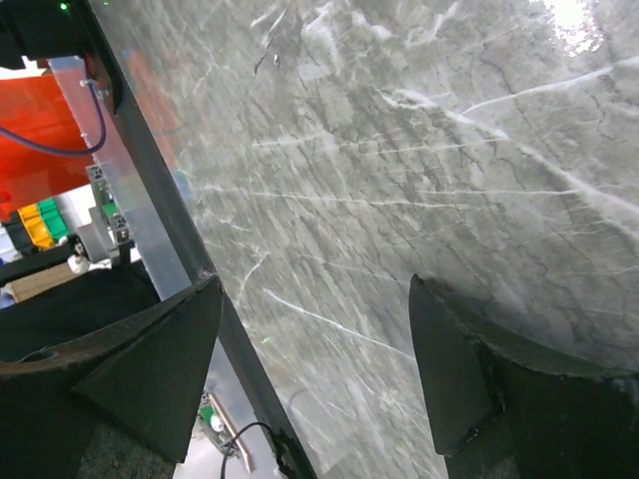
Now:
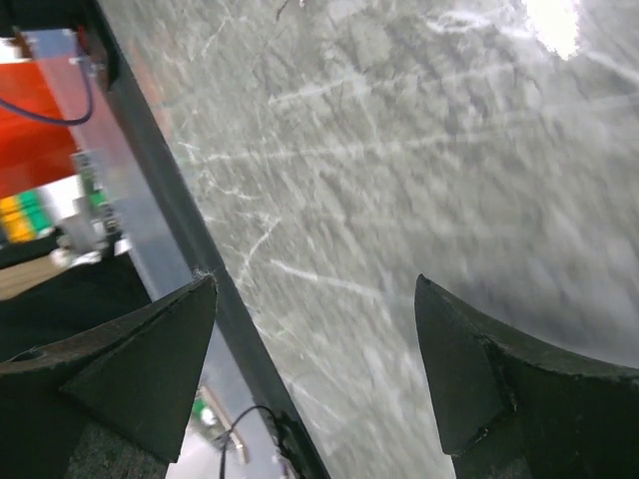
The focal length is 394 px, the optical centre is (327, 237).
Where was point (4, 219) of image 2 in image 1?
[26, 223]
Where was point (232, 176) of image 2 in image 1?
[225, 206]
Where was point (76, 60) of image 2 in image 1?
[85, 82]
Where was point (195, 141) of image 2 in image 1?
[191, 170]
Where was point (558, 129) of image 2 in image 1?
[500, 210]
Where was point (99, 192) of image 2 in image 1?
[112, 202]
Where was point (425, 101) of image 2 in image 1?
[386, 166]
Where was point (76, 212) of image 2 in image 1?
[91, 220]
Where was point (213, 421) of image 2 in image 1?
[220, 428]
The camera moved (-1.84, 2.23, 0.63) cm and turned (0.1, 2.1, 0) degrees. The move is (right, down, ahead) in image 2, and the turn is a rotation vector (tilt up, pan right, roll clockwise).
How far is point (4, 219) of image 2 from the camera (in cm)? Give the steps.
Same point in image 1: (26, 223)
Lens distortion: small
Without the rotation = (26, 223) rotated by (-0.1, -2.1, 0) degrees = (2, 223)
Disparity in y = 223 - 219 = 4 px, too small to triangulate
Estimated depth: about 179.5 cm
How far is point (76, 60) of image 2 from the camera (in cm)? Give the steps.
Same point in image 1: (85, 82)
Lens distortion: small
Without the rotation = (85, 82) rotated by (-0.1, -2.1, 0) degrees = (65, 79)
Disparity in y = 79 - 60 = 19 px
Pixels from centre = 79 - 237 = -158 px
Depth = (focal length * move down - pixels from centre * move ahead) / disparity = (394 * 2.23 - (-158) * 0.63) / 19 = (878.62 - (-99.54)) / 19 = 978.16 / 19 = 51.5 cm
